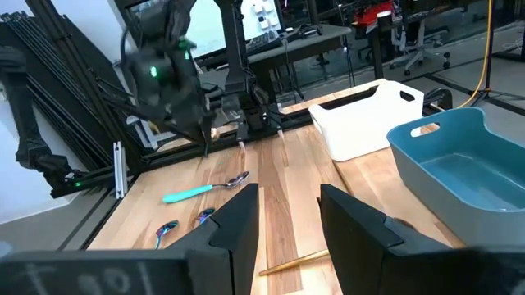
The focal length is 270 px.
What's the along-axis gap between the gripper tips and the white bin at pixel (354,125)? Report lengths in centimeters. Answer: 36.5
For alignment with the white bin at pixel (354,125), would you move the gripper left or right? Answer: right
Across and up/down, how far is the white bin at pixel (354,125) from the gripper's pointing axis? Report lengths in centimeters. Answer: 14.5 to the right, 7.6 down
